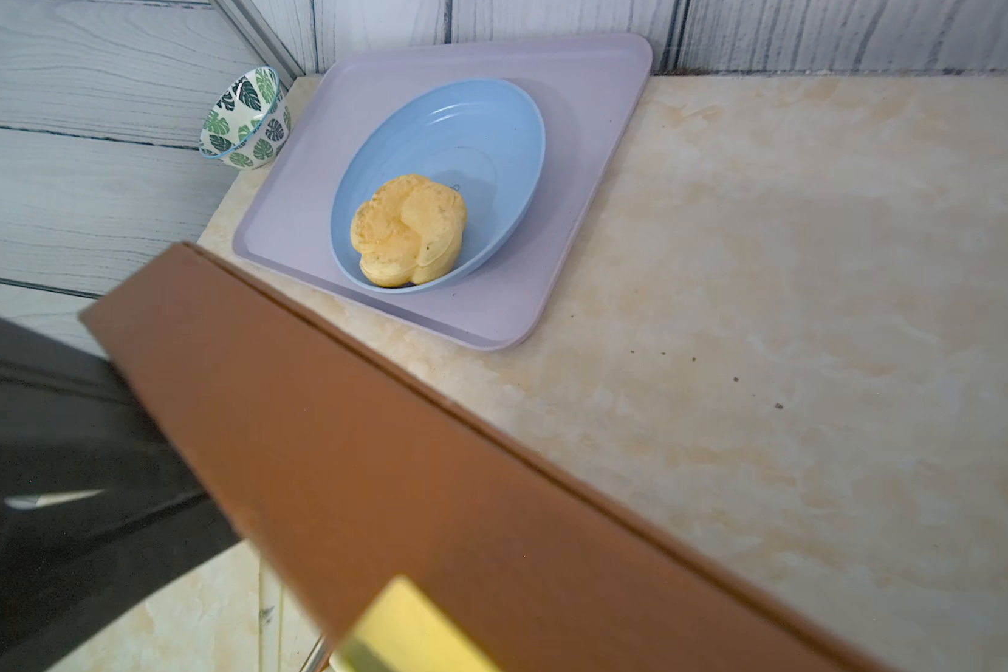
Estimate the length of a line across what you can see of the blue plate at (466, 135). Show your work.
Actual size ≈ 19.9 cm
Edges: (348, 278), (529, 97)
Size in pixels = √((529 - 348)² + (278 - 97)²) = 256 px
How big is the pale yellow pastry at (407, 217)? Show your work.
Actual size ≈ 8.4 cm
Edges: (401, 176), (417, 283)
Size in pixels = √((417 - 401)² + (283 - 176)²) = 108 px
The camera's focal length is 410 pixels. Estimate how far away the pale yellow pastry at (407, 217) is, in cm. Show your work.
Distance from the camera = focal length · actual size / size in pixels = 410 · 8.4 / 108 = 31.9 cm
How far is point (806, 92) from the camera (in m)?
0.259
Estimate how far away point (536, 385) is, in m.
0.268
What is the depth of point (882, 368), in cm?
19.9
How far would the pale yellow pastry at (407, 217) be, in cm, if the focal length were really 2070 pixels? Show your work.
Distance from the camera = focal length · actual size / size in pixels = 2070 · 8.4 / 108 = 161.0 cm
